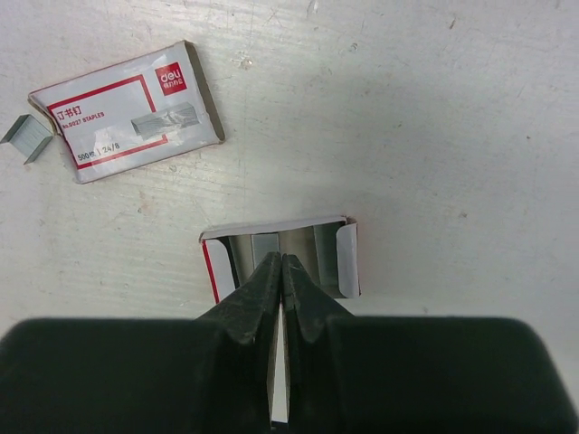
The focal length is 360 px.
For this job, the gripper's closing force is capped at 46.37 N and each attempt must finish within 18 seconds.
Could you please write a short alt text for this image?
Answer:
A black gripper reaches towards an open cardboard tray on a pale surface, with a red-and-white printed box nearby.
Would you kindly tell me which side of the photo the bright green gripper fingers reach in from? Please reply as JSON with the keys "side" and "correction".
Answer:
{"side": "bottom", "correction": "The gripper fingers are black, not bright green."}
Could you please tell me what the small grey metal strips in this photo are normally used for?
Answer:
They appear to be staples, which are normally loaded into a stapler to fasten sheets of paper together.
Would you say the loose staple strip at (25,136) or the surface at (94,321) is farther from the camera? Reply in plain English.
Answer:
Between the loose staple strip at (25,136) and the surface at (94,321), the greater distance from the camera belongs to the loose staple strip at (25,136).
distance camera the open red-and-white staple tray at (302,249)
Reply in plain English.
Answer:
The camera is separated from the open red-and-white staple tray at (302,249) by 16.6 cm.
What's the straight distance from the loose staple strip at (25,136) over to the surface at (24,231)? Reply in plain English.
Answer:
The straight-line distance between the loose staple strip at (25,136) and the surface at (24,231) is 4.7 cm.
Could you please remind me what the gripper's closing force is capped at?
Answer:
The gripper's closing force is capped at 46.37 N.
